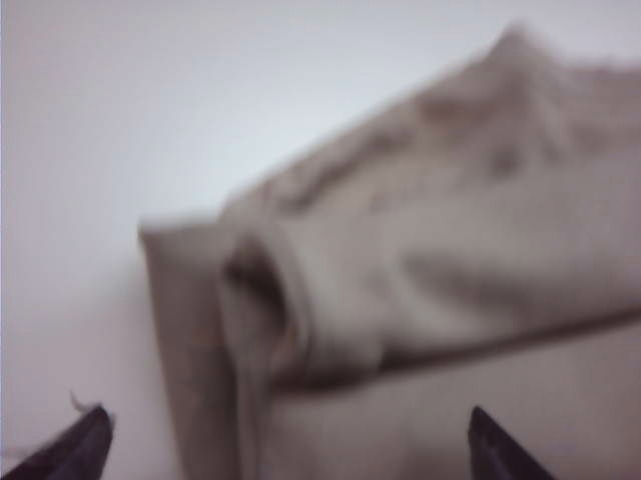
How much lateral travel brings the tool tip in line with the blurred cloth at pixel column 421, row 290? Just about 3.4 cm to the right.
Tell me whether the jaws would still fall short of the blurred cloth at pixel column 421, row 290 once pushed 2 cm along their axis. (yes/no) Yes
